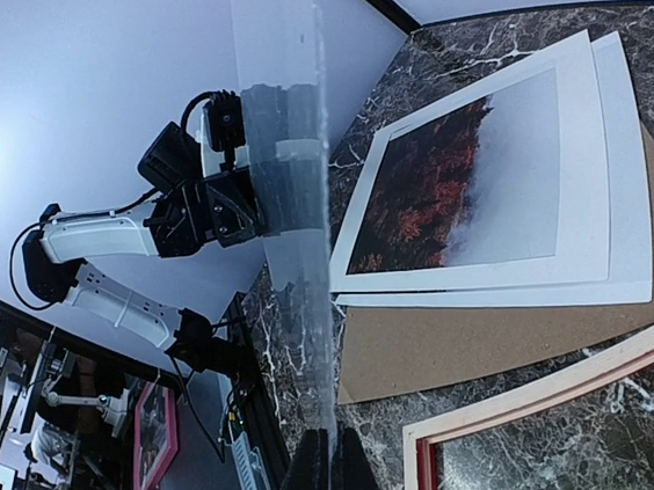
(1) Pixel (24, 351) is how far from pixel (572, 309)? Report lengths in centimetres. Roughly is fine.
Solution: 117 centimetres
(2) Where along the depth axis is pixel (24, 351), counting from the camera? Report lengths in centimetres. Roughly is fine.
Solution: 83 centimetres
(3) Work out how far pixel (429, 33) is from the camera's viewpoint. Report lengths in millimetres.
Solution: 681 millimetres
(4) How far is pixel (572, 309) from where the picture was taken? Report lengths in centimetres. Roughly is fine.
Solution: 27 centimetres
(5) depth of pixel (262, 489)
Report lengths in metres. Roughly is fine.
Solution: 0.48 metres
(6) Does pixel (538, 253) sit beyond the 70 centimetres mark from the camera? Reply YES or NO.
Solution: NO
